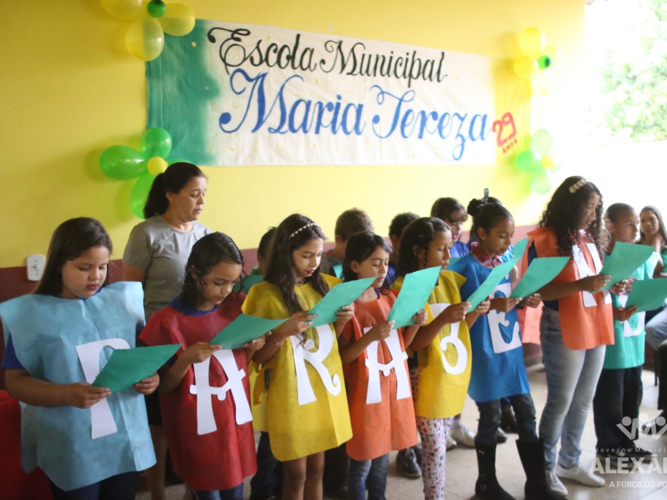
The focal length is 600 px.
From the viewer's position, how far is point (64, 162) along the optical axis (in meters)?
2.96

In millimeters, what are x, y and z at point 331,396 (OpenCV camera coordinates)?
(-8, 488, 2006)

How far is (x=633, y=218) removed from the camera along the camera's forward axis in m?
3.00

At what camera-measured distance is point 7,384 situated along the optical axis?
5.41 feet

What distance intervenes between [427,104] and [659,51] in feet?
10.9

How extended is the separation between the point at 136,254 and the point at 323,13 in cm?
218

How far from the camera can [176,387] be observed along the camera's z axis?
182cm

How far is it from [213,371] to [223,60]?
2.12 metres

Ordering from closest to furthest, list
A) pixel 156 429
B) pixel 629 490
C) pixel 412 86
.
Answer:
pixel 156 429 < pixel 629 490 < pixel 412 86

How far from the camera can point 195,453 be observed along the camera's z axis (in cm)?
182

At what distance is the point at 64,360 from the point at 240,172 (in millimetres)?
2040

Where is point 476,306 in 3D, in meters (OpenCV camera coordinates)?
(0.55, 0.22, 2.31)

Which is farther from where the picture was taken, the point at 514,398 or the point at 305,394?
the point at 514,398

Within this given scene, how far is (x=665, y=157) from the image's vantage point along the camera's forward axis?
5731 mm

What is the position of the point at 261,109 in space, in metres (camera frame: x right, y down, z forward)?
(-0.43, -0.83, 3.56)

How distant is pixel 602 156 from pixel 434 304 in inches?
183

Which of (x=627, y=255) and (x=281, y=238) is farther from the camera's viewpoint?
(x=627, y=255)

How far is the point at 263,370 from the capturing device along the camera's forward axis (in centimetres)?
207

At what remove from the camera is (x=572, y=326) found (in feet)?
8.31

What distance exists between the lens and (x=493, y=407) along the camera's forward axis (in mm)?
2456

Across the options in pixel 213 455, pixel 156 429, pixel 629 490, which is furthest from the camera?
pixel 629 490

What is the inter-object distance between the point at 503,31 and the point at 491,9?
0.65 feet

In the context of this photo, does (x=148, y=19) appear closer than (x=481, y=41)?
Yes
